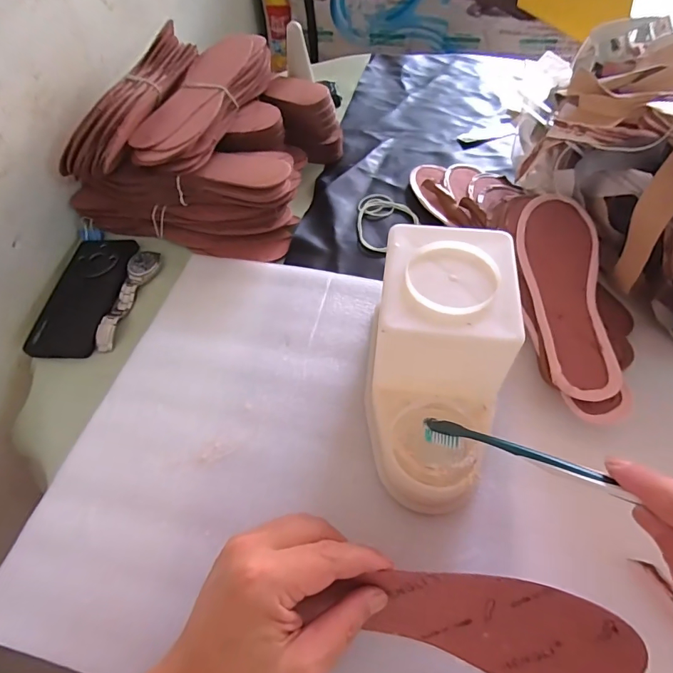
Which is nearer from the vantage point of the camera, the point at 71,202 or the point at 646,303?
the point at 646,303

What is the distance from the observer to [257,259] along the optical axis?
0.50 metres

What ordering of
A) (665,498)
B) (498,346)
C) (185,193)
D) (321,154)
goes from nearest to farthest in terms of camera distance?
(665,498) → (498,346) → (185,193) → (321,154)

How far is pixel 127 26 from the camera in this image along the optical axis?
59.5cm

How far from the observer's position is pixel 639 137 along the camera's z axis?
0.38 meters

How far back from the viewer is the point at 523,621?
25.8 centimetres

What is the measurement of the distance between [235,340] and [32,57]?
38.2 centimetres

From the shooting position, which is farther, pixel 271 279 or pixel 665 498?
pixel 271 279

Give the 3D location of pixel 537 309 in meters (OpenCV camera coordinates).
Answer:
(0.184, -0.025, 0.394)

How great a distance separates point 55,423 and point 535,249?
0.51 meters

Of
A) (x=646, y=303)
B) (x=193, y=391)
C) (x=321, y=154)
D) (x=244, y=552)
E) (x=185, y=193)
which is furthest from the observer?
(x=321, y=154)

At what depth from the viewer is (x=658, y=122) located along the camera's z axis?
371 millimetres

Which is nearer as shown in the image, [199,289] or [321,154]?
[199,289]

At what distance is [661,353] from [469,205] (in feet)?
0.81

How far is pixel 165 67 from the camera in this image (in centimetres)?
51.6

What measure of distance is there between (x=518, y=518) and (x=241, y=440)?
228mm

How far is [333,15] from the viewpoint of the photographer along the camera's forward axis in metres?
0.90

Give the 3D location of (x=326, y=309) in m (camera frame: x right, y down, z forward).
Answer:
(-0.011, -0.028, 0.443)

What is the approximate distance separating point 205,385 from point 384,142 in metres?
0.44

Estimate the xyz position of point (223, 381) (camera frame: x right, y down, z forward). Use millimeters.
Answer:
(-103, 41, 392)

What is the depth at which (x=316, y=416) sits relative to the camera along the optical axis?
0.38 m

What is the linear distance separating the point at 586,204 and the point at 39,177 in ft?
1.97

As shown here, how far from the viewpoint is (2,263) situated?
45.1 cm
